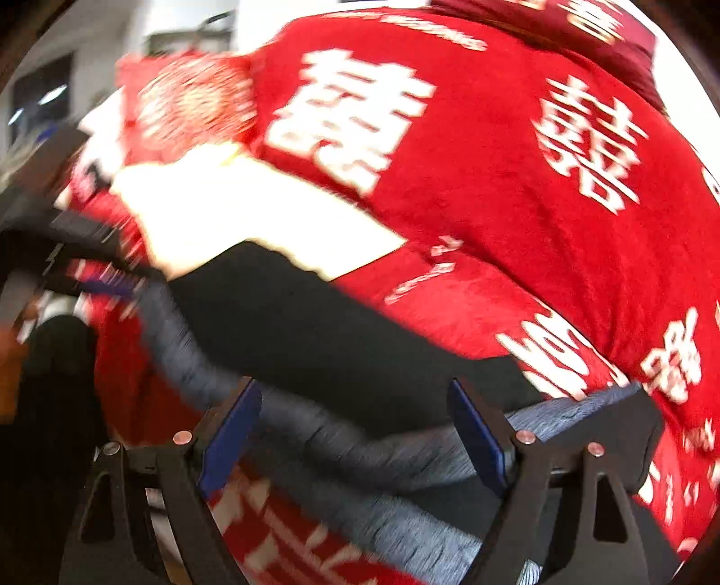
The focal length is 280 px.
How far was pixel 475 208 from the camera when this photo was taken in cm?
45.6

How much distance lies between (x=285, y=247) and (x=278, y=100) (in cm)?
55.8

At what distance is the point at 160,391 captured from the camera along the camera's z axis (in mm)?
201

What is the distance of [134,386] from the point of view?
194mm

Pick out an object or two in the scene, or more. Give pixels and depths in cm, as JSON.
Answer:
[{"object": "black cloth", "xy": [315, 324], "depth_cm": 25.5}]

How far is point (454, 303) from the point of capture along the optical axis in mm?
369

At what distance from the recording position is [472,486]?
0.524 feet

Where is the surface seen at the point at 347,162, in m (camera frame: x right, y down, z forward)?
(-0.014, -0.315, 0.555)

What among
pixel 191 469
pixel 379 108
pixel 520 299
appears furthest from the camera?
pixel 379 108

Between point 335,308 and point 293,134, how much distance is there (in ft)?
1.87

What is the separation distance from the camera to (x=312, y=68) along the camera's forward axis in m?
0.54

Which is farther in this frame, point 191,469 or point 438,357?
point 438,357

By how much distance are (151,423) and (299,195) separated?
1.468ft

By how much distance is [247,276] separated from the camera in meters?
0.28

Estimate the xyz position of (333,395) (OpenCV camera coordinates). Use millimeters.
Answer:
(-16, 70, 209)

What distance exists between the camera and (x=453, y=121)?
0.43 m

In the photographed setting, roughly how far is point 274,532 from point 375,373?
158 mm

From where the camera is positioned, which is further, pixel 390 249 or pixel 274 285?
pixel 390 249
